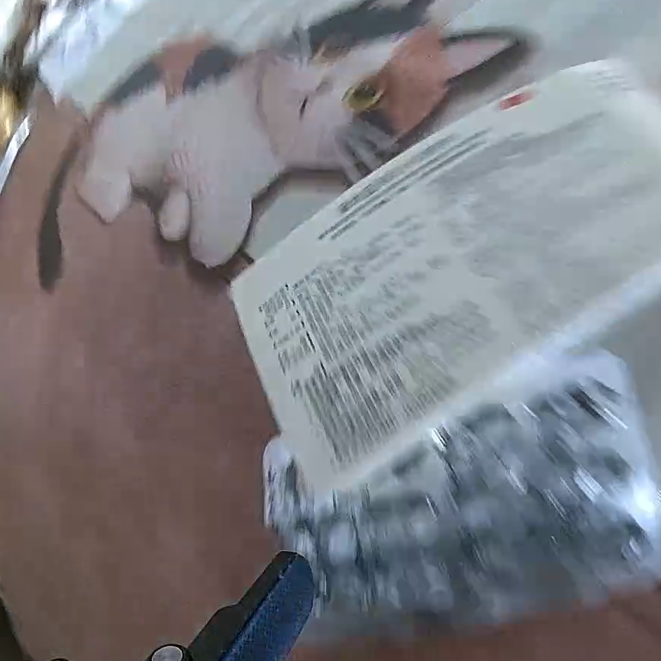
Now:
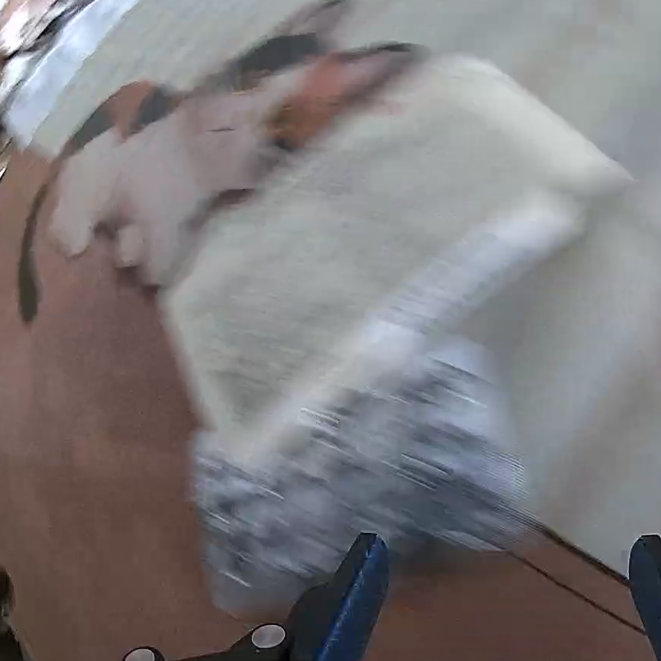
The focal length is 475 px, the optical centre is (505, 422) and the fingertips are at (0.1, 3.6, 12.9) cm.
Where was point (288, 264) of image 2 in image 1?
[397, 260]
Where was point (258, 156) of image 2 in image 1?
[351, 132]
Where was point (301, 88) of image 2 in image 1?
[394, 63]
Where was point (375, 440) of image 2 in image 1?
[502, 456]
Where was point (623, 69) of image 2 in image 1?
out of view
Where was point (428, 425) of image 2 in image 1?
[566, 445]
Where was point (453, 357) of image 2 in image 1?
[599, 373]
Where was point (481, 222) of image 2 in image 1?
[637, 246]
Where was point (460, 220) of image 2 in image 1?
[615, 241]
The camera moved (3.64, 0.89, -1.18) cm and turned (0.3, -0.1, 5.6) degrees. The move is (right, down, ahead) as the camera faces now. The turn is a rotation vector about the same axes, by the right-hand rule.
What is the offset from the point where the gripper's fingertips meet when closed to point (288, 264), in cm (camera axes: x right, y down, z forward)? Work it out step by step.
In image 1: (397, 260)
Lens distortion: too large to triangulate
Estimated depth: about 14.4 cm
Right of the camera: about -7.4 cm
Down from the camera: about -5.4 cm
From the fingertips = (right, down, depth) - fingertips = (-7.4, -5.4, 14.4) - (0.1, 3.6, 12.9) = (-7.5, -9.0, 1.5) cm
Would the fingertips close on that exact spot? no
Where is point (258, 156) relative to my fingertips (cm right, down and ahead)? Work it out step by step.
In image 1: (351, 132)
Lens distortion: too large to triangulate
Estimated depth: about 15.4 cm
Right of the camera: about -10.2 cm
Down from the camera: about -11.0 cm
From the fingertips = (right, down, depth) - fingertips = (-10.2, -11.0, 15.4) - (0.1, 3.6, 12.9) = (-10.3, -14.6, 2.5) cm
Would the fingertips close on that exact spot? no
